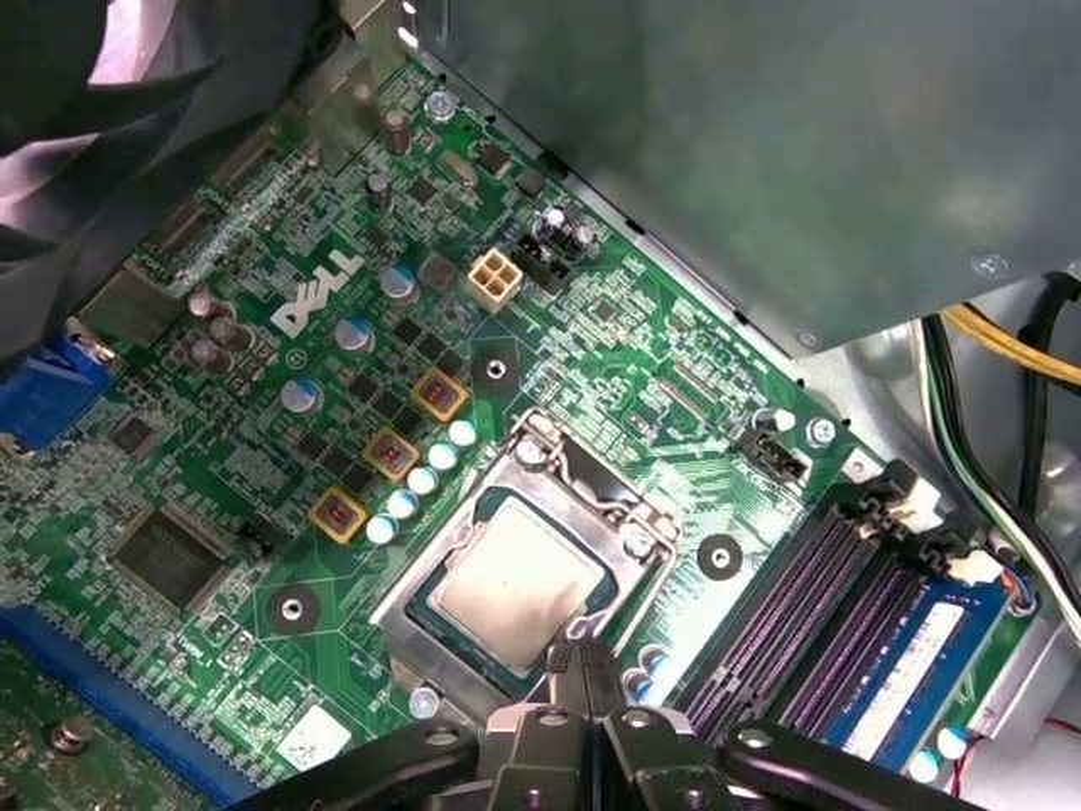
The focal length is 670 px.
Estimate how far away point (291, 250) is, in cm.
16.7
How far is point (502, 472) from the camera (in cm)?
16.4
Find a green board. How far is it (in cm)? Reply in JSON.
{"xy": [620, 355], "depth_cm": 17.5}
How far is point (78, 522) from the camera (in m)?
0.153
